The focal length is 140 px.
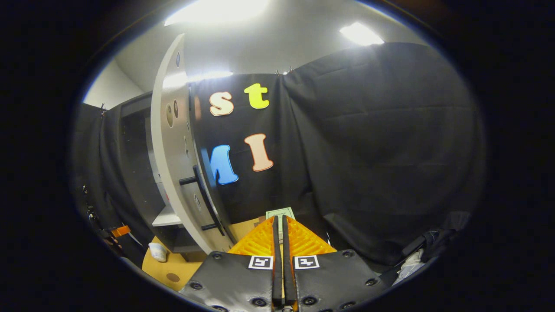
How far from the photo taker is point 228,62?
0.953 metres

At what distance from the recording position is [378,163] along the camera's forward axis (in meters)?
0.703

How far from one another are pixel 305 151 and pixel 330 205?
1.764ft

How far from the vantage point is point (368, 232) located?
0.751 metres

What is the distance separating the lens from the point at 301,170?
1.120 metres

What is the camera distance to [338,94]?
0.812 metres

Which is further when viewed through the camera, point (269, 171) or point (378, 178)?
point (269, 171)

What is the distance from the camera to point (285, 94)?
1.138 metres

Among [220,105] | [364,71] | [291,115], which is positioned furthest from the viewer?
[291,115]

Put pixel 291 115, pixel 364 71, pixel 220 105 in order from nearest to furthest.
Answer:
pixel 364 71
pixel 220 105
pixel 291 115

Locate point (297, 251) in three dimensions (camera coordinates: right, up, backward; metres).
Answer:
(0.012, -0.068, -0.070)

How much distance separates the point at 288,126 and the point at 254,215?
0.876 meters

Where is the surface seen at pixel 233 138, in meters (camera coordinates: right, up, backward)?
(-0.339, 0.183, -0.986)

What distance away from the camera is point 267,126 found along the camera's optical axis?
1.105m

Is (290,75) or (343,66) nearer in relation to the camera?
(343,66)

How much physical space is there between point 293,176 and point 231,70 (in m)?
1.244

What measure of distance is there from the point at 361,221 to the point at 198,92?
1.693m

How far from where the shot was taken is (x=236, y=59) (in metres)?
0.984

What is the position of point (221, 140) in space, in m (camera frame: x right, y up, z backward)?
(-0.417, 0.160, -0.942)

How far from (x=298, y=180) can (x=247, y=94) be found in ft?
3.071

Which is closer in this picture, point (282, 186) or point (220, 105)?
point (220, 105)

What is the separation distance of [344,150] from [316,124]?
320 mm

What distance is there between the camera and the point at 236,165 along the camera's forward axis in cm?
99.1
